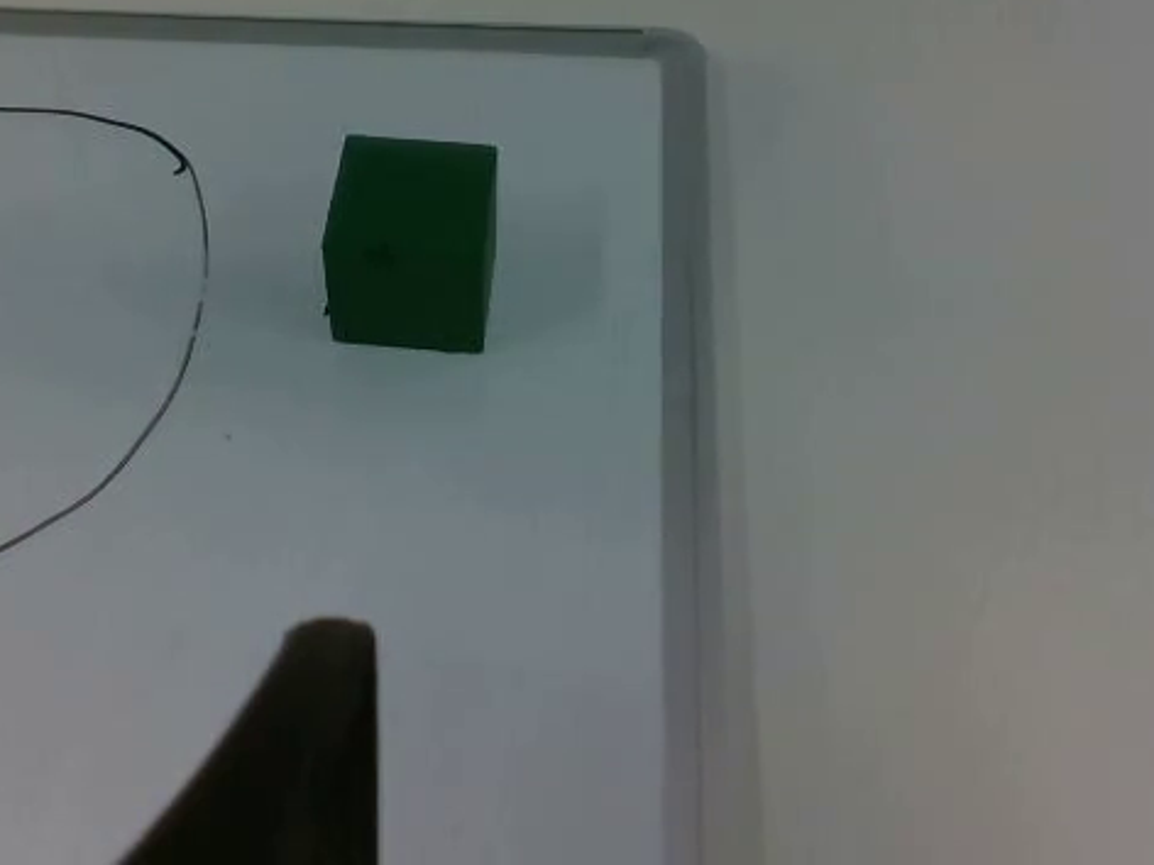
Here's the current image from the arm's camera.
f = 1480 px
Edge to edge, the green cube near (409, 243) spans 0.052 m.
